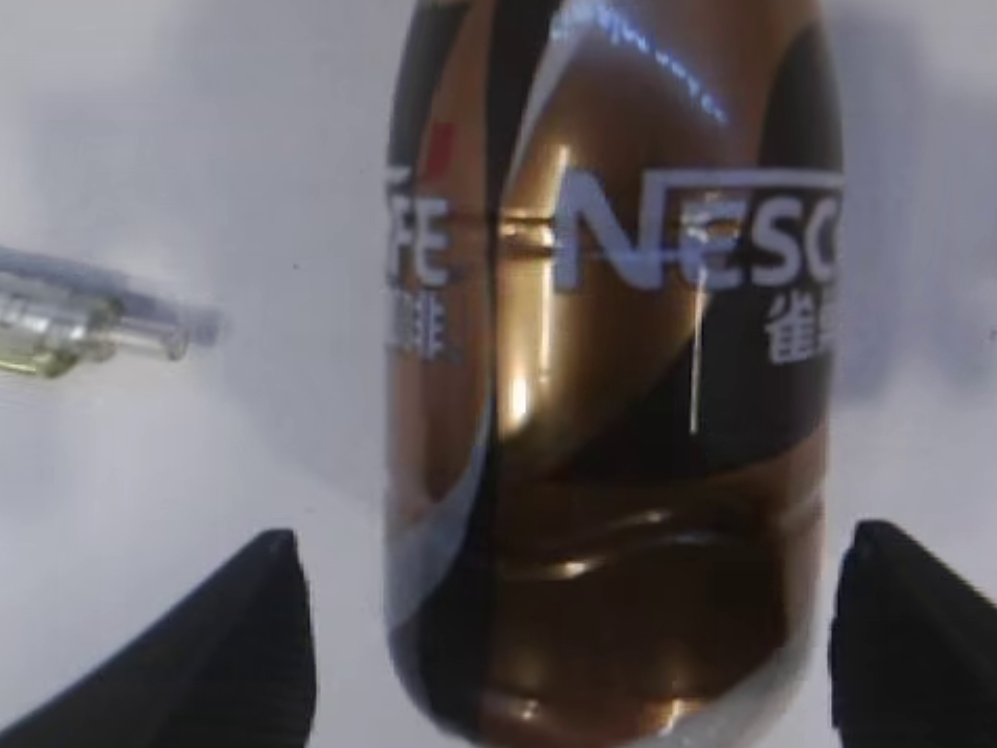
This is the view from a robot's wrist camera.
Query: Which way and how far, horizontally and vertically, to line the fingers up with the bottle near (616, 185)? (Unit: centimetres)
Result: 0.6 centimeters to the right, then 4.4 centimeters up
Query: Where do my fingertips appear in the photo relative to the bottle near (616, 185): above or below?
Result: below
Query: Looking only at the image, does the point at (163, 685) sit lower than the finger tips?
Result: yes
